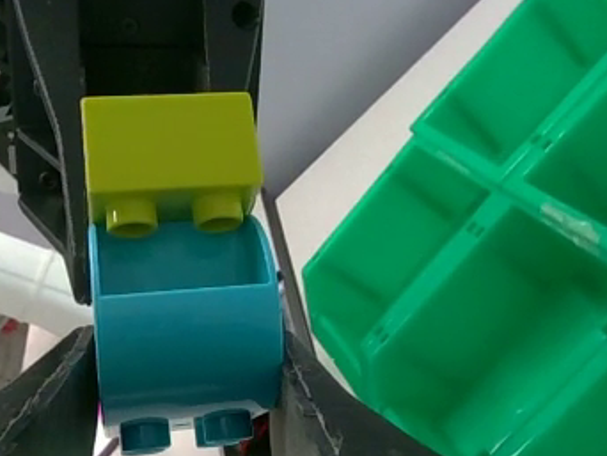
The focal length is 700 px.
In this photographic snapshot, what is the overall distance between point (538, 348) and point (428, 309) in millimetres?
77

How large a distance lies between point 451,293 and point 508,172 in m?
0.08

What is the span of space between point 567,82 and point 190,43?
0.42 m

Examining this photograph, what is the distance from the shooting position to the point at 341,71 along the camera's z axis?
79.2 cm

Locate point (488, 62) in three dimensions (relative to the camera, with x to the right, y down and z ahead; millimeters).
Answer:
(134, -121, 539)

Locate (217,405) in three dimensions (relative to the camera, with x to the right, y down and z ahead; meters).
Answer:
(-0.016, 0.033, 0.128)

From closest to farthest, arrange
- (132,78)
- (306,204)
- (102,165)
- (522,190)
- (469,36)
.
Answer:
(102,165), (132,78), (522,190), (469,36), (306,204)

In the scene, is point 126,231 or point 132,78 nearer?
point 126,231

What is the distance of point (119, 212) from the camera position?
122 mm

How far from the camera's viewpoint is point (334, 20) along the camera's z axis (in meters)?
0.76

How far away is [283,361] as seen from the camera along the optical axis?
0.12 m

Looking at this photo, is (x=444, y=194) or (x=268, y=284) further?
(x=444, y=194)

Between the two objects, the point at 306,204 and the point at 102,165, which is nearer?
the point at 102,165

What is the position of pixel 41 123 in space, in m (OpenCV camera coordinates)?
(-0.082, -0.033, 0.210)

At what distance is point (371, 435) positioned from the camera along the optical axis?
8.9 cm

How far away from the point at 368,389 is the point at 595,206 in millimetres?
184

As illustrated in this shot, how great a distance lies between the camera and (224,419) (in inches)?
5.24

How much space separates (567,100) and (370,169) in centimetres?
28.9

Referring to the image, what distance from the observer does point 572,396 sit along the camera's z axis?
0.35 m

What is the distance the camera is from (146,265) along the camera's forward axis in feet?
0.42

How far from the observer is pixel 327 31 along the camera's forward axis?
76.2 centimetres

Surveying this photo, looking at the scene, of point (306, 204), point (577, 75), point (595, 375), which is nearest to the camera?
point (595, 375)

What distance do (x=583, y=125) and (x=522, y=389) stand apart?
0.545 feet
